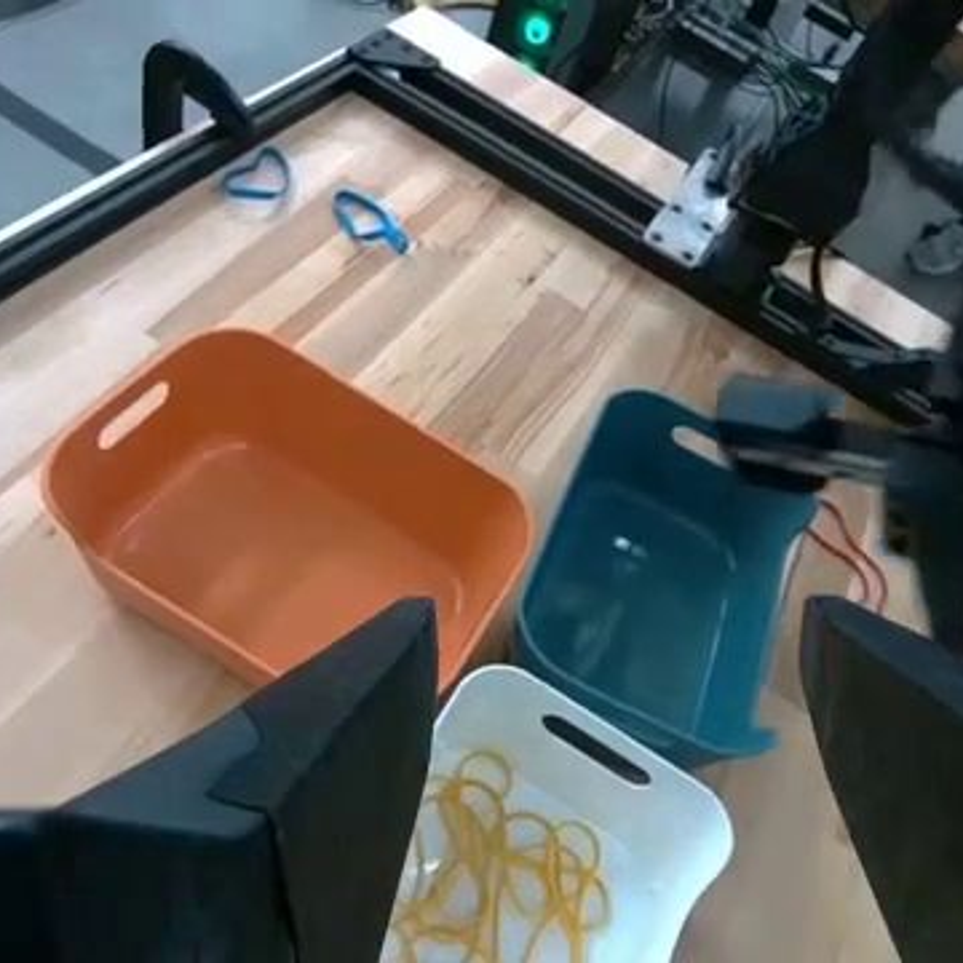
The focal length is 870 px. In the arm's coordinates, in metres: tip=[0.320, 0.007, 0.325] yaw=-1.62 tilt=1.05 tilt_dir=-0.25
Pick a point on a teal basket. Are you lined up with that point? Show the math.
Teal basket: at (656, 584)
Going straight down, the gripper lands: below the picture
Error right in the picture ~ 0.170 m
Error up in the picture ~ 0.241 m
Picture right, in the arm's axes = (cos(yaw), sin(yaw)) = (cos(-1.62), sin(-1.62)) = (-0.049, -0.999)
Picture up, in the arm's axes = (-sin(yaw), cos(yaw)) = (0.999, -0.049)
Move = error right * picture right + error up * picture up = 0.170 * (-0.049, -0.999) + 0.241 * (0.999, -0.049) = (0.232, -0.182) m
Goal = tip + move = (0.320, 0.007) + (0.232, -0.182) = (0.552, -0.175) m
Length of the move = sqrt(0.232**2 + (-0.182)**2) = 0.295 m
Lined up (within 0.02 m)? 0.295 >= 0.02, so no
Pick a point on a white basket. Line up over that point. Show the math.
White basket: at (662, 825)
Going straight down, the gripper lands: below the picture
Error right in the picture ~ 0.143 m
Error up in the picture ~ 0.078 m
Picture right, in the arm's axes = (cos(yaw), sin(yaw)) = (cos(-1.62), sin(-1.62)) = (-0.049, -0.999)
Picture up, in the arm's axes = (-sin(yaw), cos(yaw)) = (0.999, -0.049)
Move = error right * picture right + error up * picture up = 0.143 * (-0.049, -0.999) + 0.078 * (0.999, -0.049) = (0.071, -0.147) m
Goal = tip + move = (0.320, 0.007) + (0.071, -0.147) = (0.391, -0.140) m
Length of the move = sqrt(0.071**2 + (-0.147)**2) = 0.163 m
Lined up to begin with (within 0.02 m)? 0.163 >= 0.02, so no
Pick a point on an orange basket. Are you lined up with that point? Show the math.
Orange basket: at (263, 509)
Going straight down, the gripper lands: below the picture
Error right in the picture ~ -0.071 m
Error up in the picture ~ 0.240 m
Picture right, in the arm's axes = (cos(yaw), sin(yaw)) = (cos(-1.62), sin(-1.62)) = (-0.049, -0.999)
Picture up, in the arm's axes = (-sin(yaw), cos(yaw)) = (0.999, -0.049)
Move = error right * picture right + error up * picture up = -0.071 * (-0.049, -0.999) + 0.240 * (0.999, -0.049) = (0.243, 0.059) m
Goal = tip + move = (0.320, 0.007) + (0.243, 0.059) = (0.563, 0.066) m
Length of the move = sqrt(0.243**2 + 0.059**2) = 0.250 m
Lined up (within 0.02 m)? 0.250 >= 0.02, so no
